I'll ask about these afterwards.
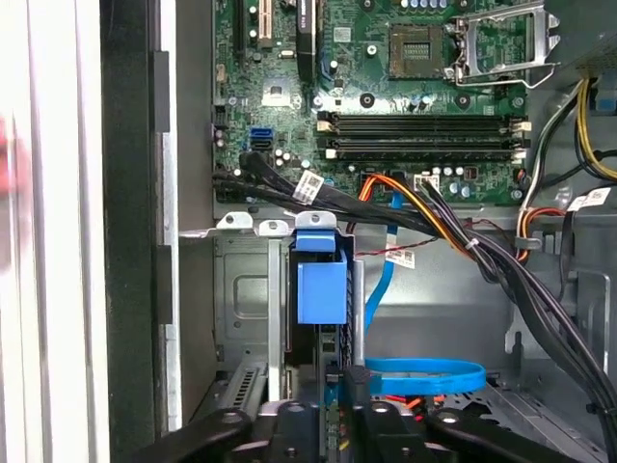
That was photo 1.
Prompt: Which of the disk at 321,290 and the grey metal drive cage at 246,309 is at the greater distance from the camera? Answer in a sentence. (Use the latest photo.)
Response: Of the disk at 321,290 and the grey metal drive cage at 246,309, the one farther from the camera is the grey metal drive cage.

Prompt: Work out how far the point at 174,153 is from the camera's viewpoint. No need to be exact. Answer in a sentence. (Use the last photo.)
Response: The z-distance from the camera to the point at 174,153 is 152 millimetres.

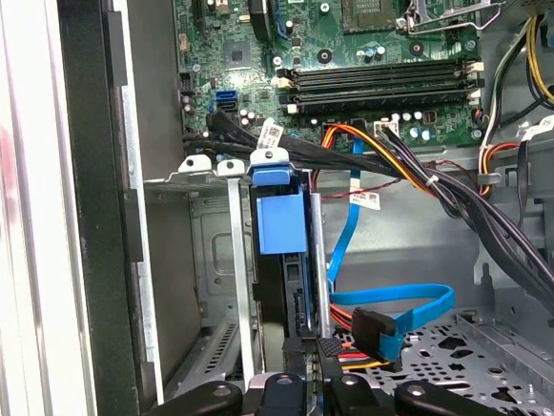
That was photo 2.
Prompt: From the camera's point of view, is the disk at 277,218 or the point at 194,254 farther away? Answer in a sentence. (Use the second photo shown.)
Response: Between the point at 194,254 and the disk at 277,218, the object deeper in the scene is the point at 194,254.

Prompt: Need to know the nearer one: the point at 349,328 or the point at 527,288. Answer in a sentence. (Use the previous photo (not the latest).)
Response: Of the point at 527,288 and the point at 349,328, the one nearer the lens is the point at 349,328.

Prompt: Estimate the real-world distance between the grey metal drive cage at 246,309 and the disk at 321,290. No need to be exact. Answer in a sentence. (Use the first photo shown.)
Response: Going straight from the grey metal drive cage at 246,309 to the disk at 321,290 covers 169 millimetres.

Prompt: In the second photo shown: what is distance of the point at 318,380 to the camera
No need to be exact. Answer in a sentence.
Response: From the look of it, the point at 318,380 is 129 millimetres from the camera.

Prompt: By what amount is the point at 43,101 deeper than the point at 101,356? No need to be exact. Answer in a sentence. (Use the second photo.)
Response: The front-to-back separation from the point at 101,356 back to the point at 43,101 is 181 millimetres.

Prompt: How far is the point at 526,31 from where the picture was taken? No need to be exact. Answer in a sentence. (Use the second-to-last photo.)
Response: The point at 526,31 appears at a camera distance of 288 millimetres.

